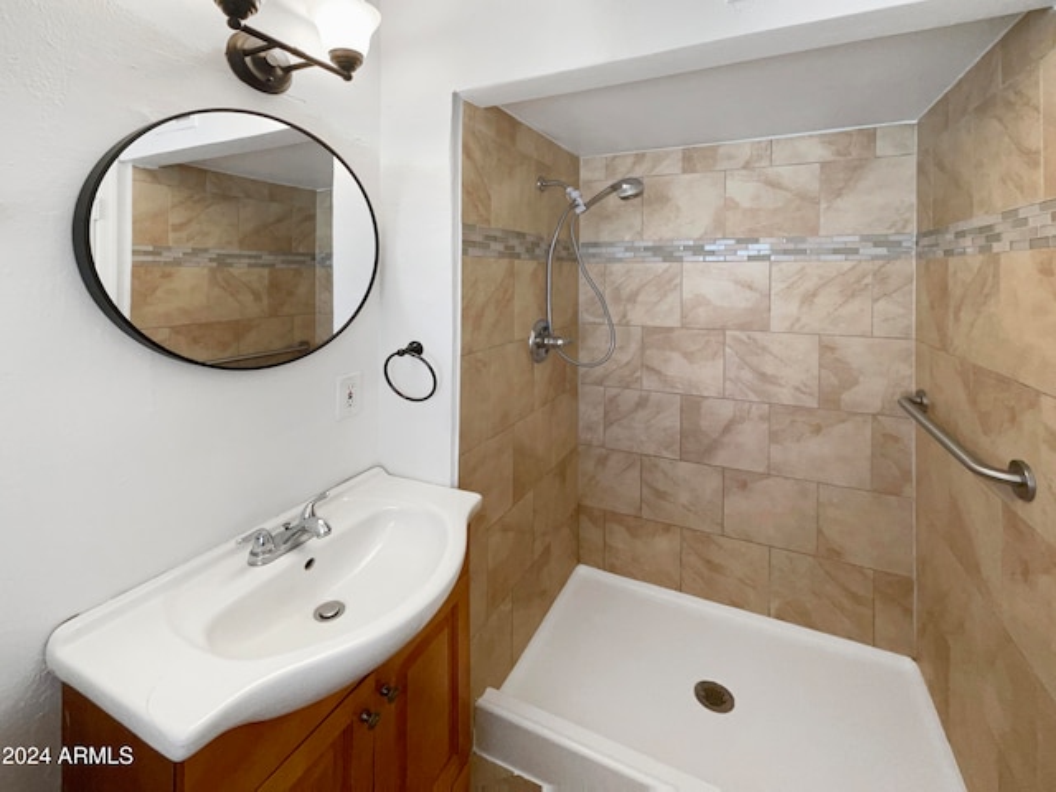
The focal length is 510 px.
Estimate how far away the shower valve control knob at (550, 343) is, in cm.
202.7
